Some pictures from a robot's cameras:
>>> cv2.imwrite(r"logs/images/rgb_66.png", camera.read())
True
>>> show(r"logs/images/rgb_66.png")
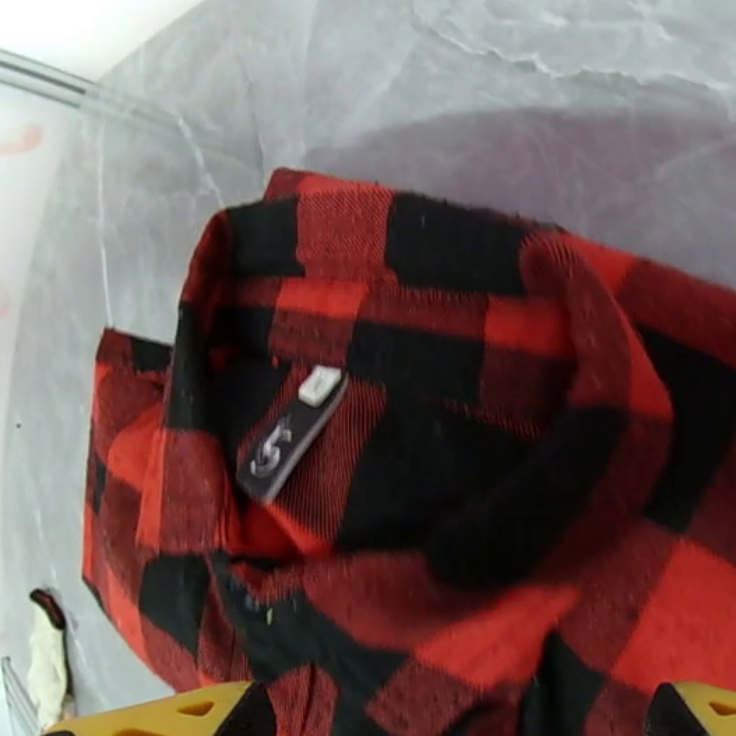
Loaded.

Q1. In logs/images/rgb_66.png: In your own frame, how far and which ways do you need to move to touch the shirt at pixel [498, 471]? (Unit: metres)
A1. It needs 0.006 meters right, 0.022 meters up and 0.044 meters forward.

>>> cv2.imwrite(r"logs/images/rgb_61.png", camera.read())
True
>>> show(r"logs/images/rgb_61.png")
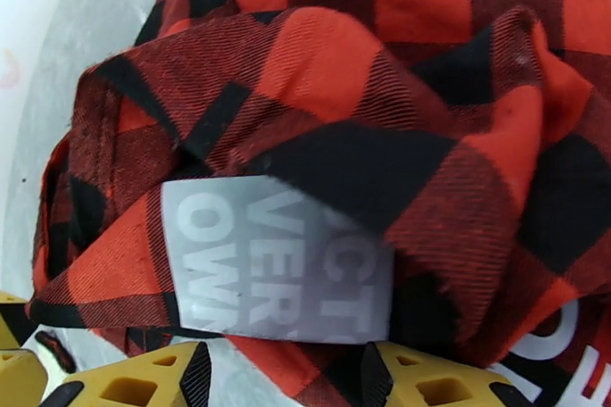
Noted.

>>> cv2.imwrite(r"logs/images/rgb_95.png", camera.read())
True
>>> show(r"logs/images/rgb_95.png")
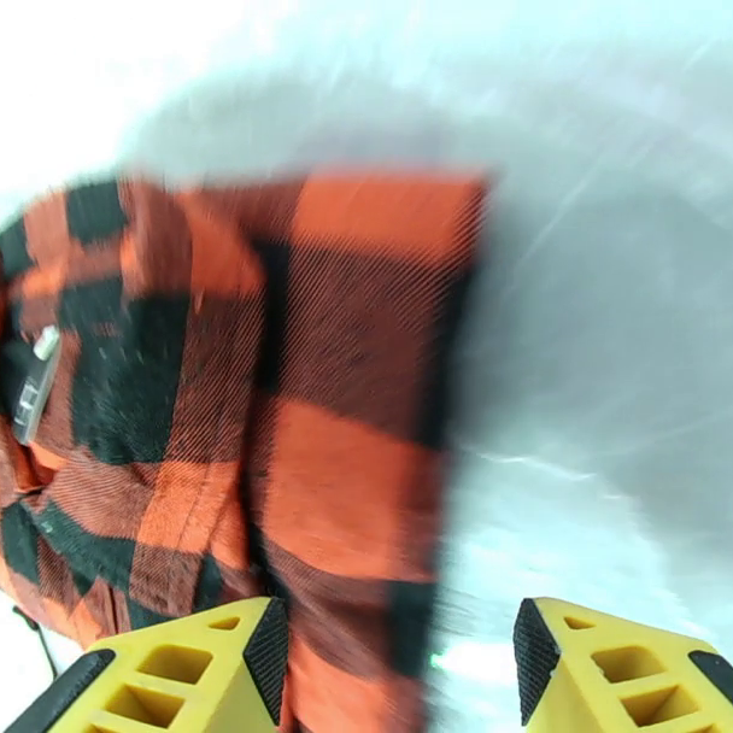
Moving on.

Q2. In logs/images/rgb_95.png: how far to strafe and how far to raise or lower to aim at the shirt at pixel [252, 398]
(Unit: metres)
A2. Slide 0.041 meters left and 0.017 meters up.

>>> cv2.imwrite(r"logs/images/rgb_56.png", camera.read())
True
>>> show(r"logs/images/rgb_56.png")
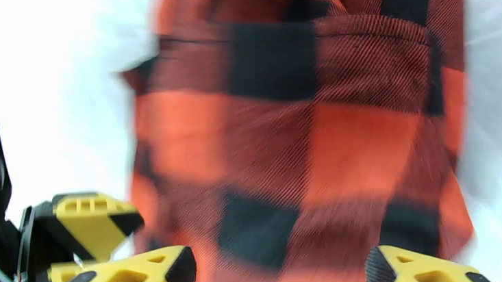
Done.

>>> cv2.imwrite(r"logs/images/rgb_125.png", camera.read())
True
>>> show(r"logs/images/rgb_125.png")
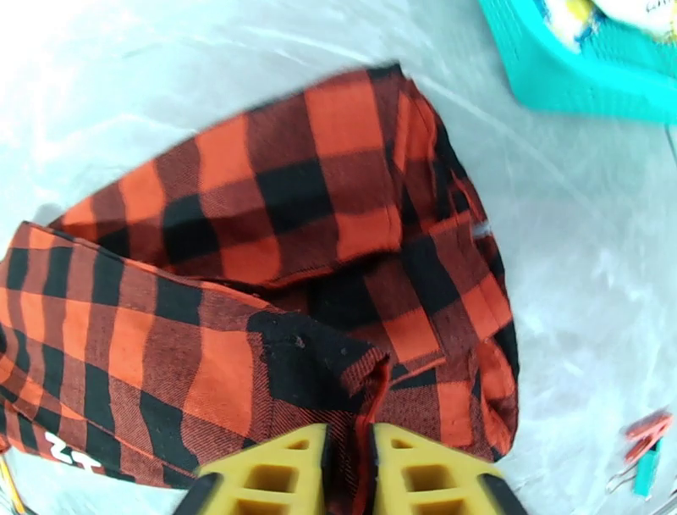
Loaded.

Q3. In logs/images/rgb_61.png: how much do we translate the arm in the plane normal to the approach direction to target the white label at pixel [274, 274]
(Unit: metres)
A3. Move 0.005 meters left and 0.011 meters up to align with the white label at pixel [274, 274].

